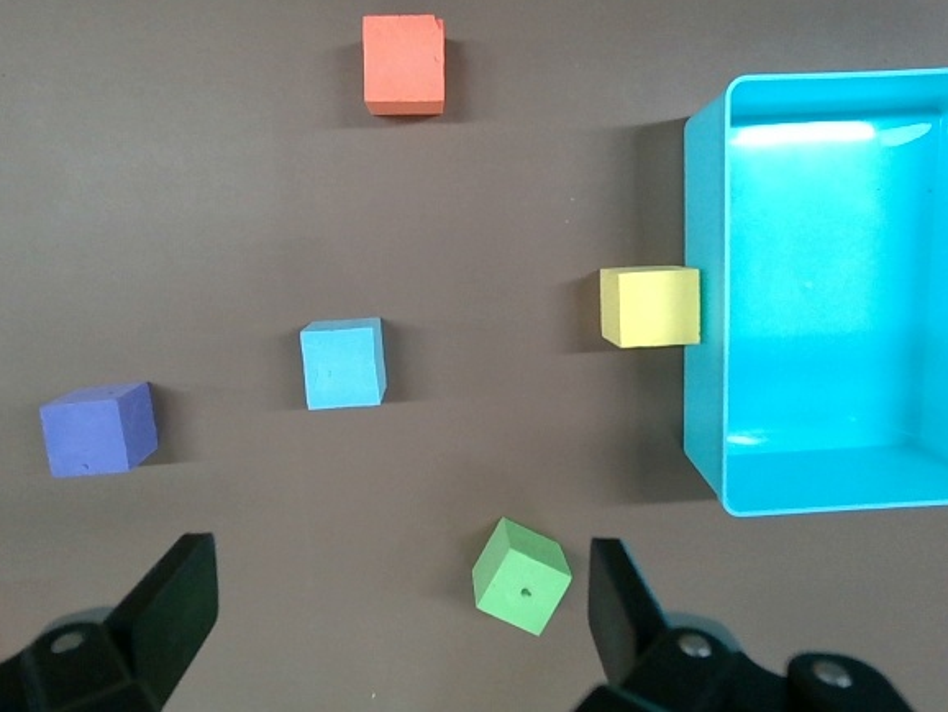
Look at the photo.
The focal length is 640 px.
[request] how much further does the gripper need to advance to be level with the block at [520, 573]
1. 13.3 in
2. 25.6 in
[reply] 1
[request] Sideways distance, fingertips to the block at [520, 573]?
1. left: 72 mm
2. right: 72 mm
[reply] 2
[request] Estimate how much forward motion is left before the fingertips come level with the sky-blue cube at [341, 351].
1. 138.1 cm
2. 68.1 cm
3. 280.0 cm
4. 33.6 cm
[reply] 4
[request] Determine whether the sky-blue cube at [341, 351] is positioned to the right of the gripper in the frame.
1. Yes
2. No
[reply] 2
